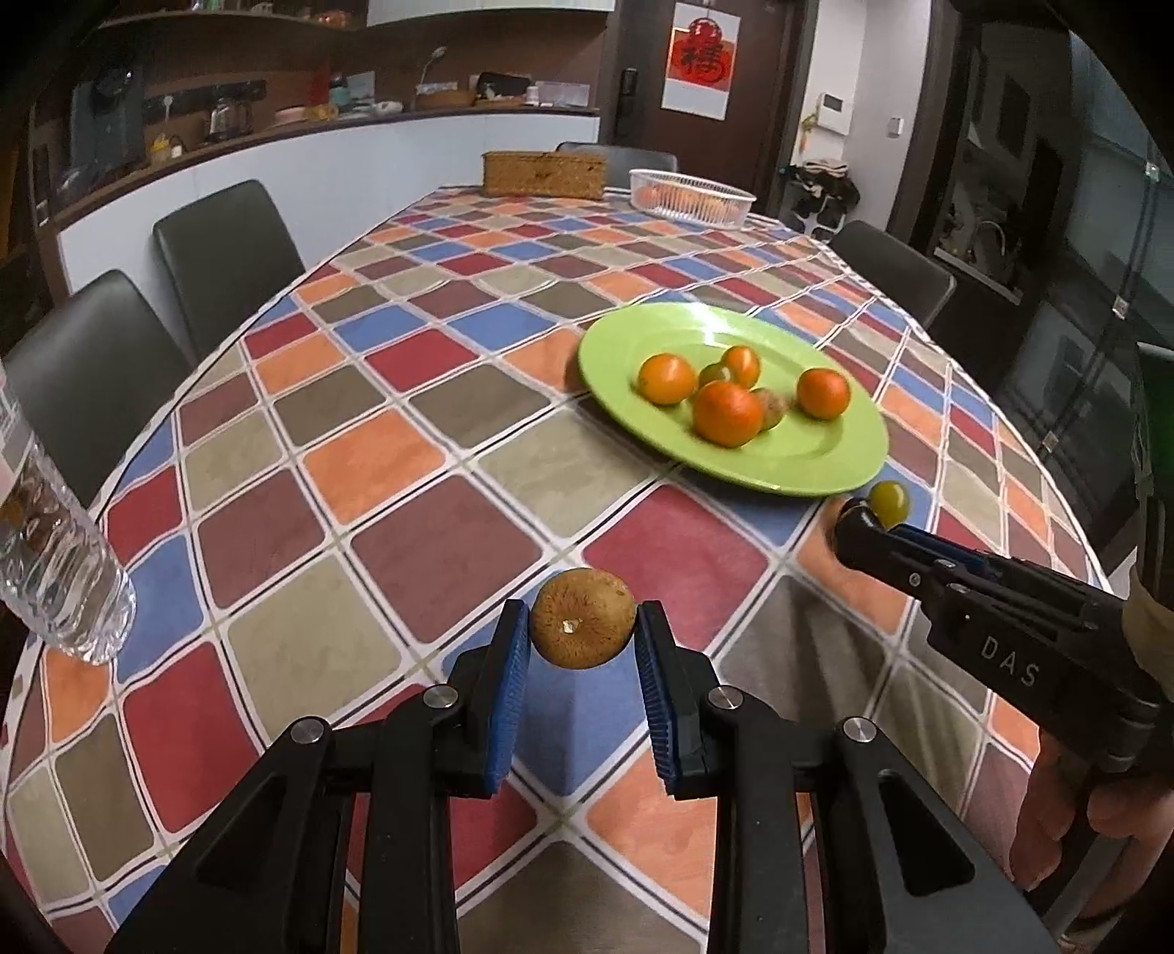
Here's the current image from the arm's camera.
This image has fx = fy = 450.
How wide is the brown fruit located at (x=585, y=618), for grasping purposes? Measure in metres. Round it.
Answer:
About 0.03 metres
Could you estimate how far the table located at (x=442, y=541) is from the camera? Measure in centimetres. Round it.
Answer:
About 19 centimetres
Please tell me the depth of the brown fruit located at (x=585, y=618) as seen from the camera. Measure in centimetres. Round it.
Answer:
About 11 centimetres
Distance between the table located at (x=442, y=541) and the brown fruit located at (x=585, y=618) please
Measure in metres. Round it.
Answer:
About 0.11 metres
